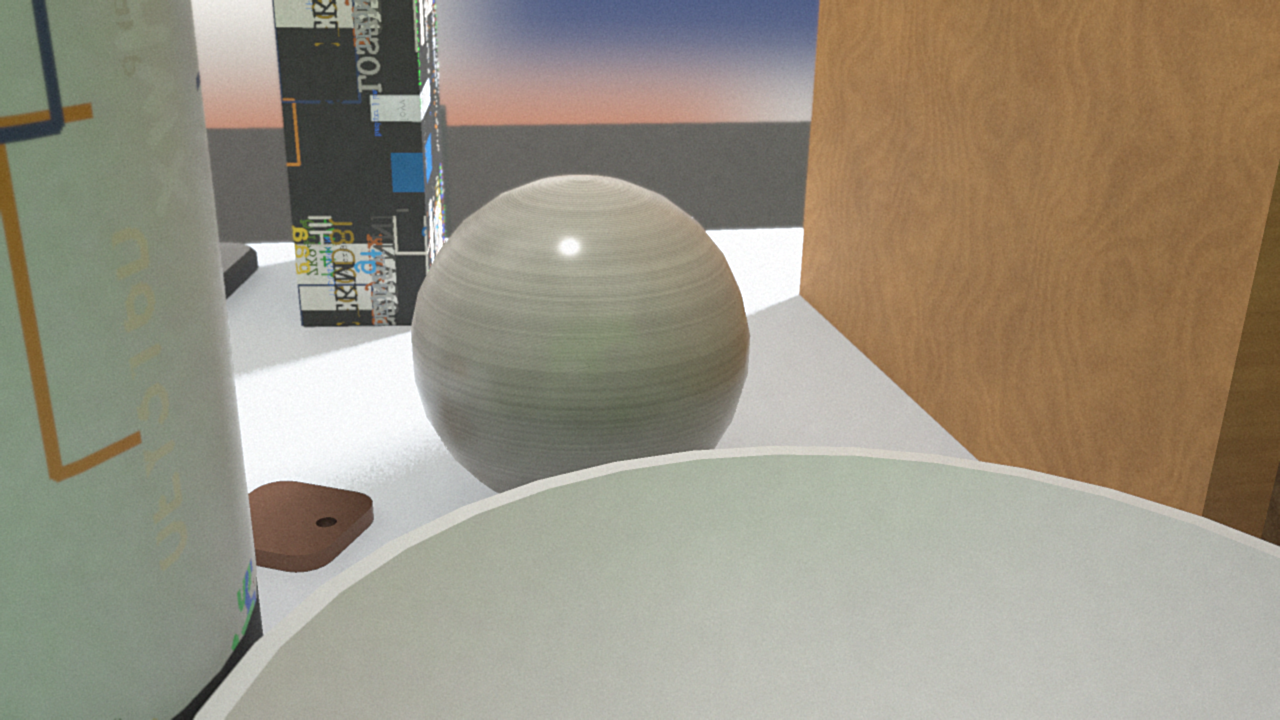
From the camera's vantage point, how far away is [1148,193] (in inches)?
7.82

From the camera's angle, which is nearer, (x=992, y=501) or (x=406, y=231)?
(x=992, y=501)

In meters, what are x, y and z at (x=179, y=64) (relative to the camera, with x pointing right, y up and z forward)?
(-0.042, 0.027, 0.107)

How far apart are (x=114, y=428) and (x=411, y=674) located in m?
0.055

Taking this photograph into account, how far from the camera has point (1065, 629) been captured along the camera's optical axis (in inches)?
6.42

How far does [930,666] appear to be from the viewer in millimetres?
167

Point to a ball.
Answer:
(577, 332)

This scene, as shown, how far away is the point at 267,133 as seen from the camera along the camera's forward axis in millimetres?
4359

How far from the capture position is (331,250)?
329 millimetres

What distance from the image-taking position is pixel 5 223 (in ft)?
0.292

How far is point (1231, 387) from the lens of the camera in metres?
0.182

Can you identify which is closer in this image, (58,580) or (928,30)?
(58,580)

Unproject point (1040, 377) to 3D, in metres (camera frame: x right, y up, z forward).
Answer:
(0.081, -0.004, 0.236)

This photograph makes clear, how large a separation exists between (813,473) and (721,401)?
0.043m

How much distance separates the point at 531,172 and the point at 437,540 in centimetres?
373.1

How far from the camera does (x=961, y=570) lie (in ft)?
0.558

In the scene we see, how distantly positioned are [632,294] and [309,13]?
0.156 meters
